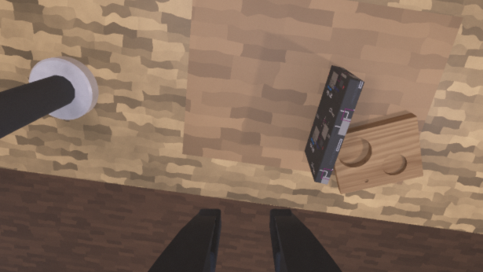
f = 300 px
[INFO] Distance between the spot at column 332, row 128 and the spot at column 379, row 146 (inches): 5
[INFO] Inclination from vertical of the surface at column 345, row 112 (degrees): 90
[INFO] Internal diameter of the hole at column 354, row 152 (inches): 2
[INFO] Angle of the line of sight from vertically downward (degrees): 23
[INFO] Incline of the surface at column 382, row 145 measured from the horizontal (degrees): 0
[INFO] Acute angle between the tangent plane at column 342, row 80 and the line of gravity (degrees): 0
